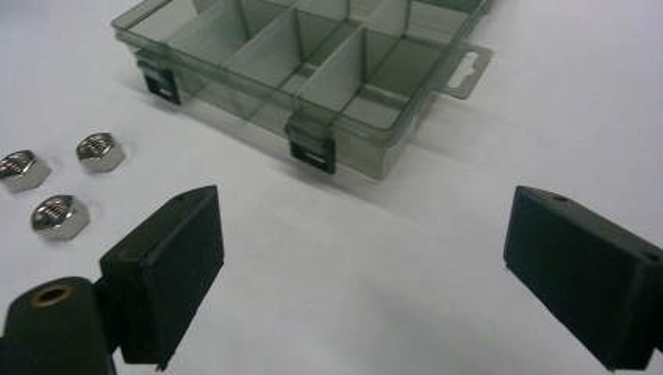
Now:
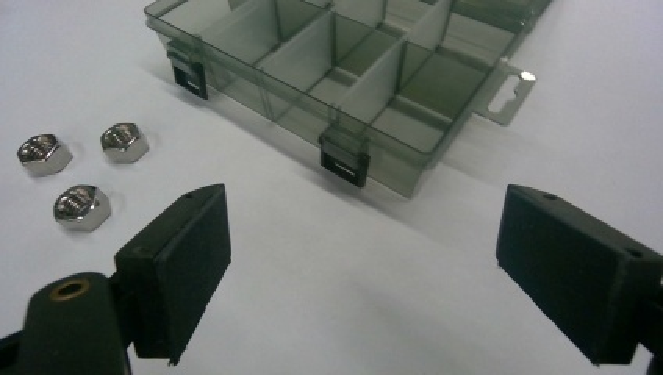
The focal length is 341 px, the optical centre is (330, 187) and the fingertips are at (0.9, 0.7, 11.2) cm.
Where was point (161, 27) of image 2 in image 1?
[130, 38]
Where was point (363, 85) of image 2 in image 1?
[323, 73]
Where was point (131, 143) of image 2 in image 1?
[106, 151]
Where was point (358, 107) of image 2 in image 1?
[322, 95]
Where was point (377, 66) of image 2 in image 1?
[336, 54]
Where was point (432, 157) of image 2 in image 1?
[393, 133]
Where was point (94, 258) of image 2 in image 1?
[75, 264]
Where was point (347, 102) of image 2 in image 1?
[308, 89]
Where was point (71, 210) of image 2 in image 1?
[49, 219]
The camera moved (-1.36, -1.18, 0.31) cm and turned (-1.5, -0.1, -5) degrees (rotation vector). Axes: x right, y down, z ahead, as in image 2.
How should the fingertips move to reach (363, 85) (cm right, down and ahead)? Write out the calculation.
Match in image 1: (323, 73)
Lens distortion: small
Without the rotation = (323, 73) rotated by (1.5, 0.1, 5) degrees = (334, 63)
Disparity in x = 334 - 363 = -29 px
Pixels from centre = 334 - 330 = 4 px
Depth = (focal length * move right - pixels from centre * move ahead) / disparity = (341 * (-1.36) - 4 * 0.31) / (-29) = (-463.76 - 1.24) / (-29) = -465 / (-29) = 16.0 cm
Right of the camera = (x - centre x) * depth / focal length = (363 - 330) * 16.0 / 341 = 1.5 cm
Down from the camera = (y - centre y) * depth / focal length = (85 - 187) * 16.0 / 341 = -4.8 cm
From the fingertips = (right, down, depth) - fingertips = (1.5, -4.8, 16.0) - (0.9, 0.7, 11.2) = (0.6, -5.5, 4.8) cm
Would the fingertips close on that exact spot? no
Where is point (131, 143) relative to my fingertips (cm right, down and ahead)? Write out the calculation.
Match in image 1: (106, 151)
Lens distortion: small
Without the rotation = (106, 151) rotated by (1.5, 0.1, 5) degrees = (110, 123)
Disparity in x = 110 - 131 = -21 px
Pixels from centre = 110 - 330 = -220 px
Depth = (focal length * move right - pixels from centre * move ahead) / disparity = (341 * (-1.36) - (-220) * 0.31) / (-21) = (-463.76 - (-68.2)) / (-21) = -395.56 / (-21) = 18.8 cm
Right of the camera = (x - centre x) * depth / focal length = (131 - 330) * 18.8 / 341 = -11.0 cm
Down from the camera = (y - centre y) * depth / focal length = (143 - 187) * 18.8 / 341 = -2.4 cm
From the fingertips = (right, down, depth) - fingertips = (-11.0, -2.4, 18.8) - (0.9, 0.7, 11.2) = (-11.9, -3.1, 7.6) cm
Would the fingertips close on that exact spot? no
